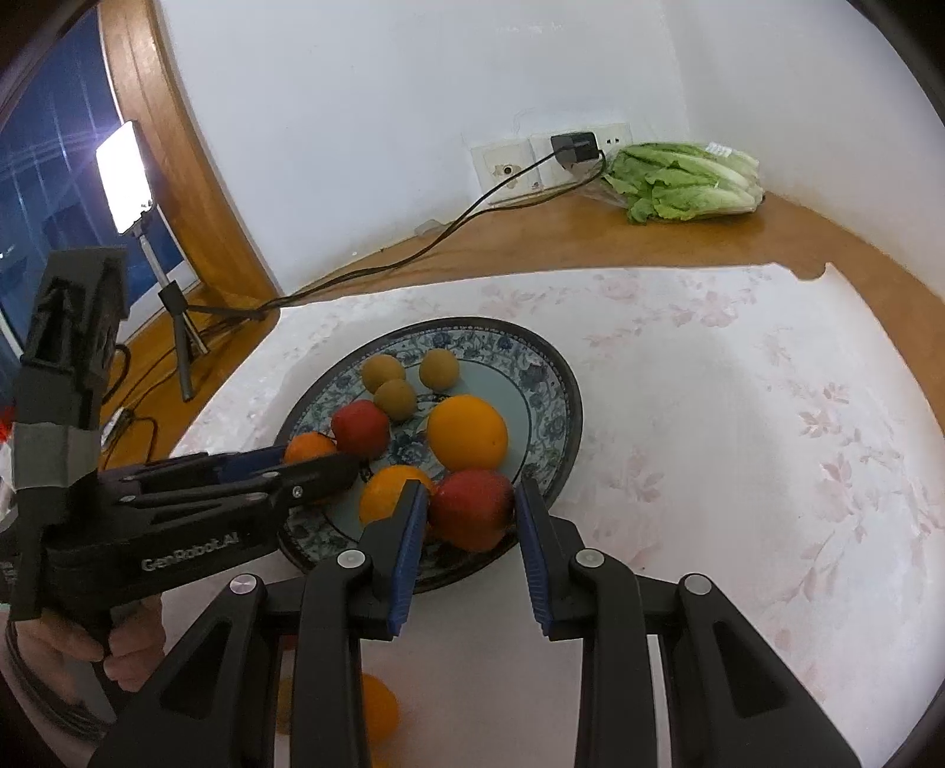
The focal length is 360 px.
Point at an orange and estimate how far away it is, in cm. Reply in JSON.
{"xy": [467, 436], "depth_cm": 14.8}
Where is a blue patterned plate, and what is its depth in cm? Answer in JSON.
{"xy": [510, 366], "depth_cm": 20.5}
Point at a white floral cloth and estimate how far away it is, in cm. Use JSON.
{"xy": [762, 446], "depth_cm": 12.7}
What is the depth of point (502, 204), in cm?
47.6
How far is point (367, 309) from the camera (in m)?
0.330
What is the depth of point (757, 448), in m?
0.127
